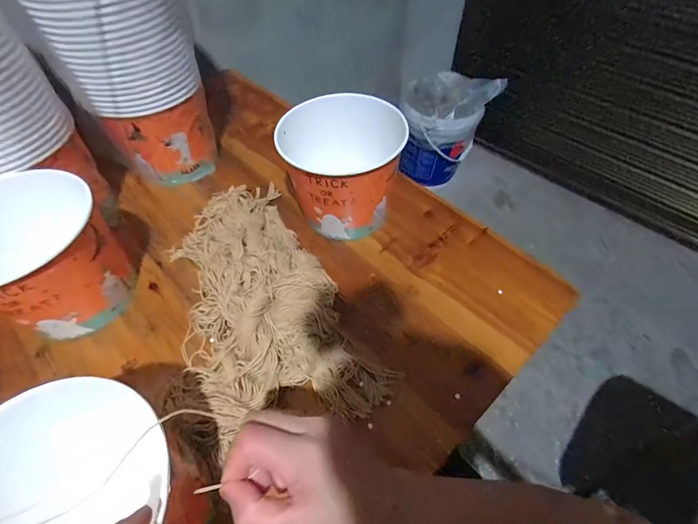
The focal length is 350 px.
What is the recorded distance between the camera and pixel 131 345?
0.424 meters

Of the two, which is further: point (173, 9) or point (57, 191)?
point (173, 9)

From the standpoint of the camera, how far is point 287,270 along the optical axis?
40.7 cm

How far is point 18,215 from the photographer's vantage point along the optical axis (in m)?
0.391

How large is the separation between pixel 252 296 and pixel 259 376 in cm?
8.3

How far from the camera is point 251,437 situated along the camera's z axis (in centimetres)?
22.2

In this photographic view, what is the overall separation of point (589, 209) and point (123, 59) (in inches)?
54.95

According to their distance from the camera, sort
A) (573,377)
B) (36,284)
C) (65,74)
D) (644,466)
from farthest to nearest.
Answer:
(573,377) → (644,466) → (65,74) → (36,284)

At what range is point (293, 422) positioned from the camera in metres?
0.233

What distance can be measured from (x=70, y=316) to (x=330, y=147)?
0.359 m

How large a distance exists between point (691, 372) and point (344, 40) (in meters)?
1.463

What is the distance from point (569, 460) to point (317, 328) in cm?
88.6

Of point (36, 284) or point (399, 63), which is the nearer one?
point (36, 284)

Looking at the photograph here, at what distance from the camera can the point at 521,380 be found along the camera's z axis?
3.436 ft

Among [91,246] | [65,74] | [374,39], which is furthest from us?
[374,39]

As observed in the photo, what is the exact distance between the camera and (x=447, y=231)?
50.4 cm

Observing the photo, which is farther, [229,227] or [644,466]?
[644,466]

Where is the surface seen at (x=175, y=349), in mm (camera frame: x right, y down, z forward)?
(-205, 103, 419)

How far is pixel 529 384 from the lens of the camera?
1040 mm

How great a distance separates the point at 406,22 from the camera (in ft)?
3.882

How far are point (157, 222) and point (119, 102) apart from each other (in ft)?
0.548

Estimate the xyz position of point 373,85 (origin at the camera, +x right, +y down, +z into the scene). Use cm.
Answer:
(8.9, -64.3, 129.1)

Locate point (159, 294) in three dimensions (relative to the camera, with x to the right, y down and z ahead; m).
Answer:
(-0.249, 0.042, 0.466)
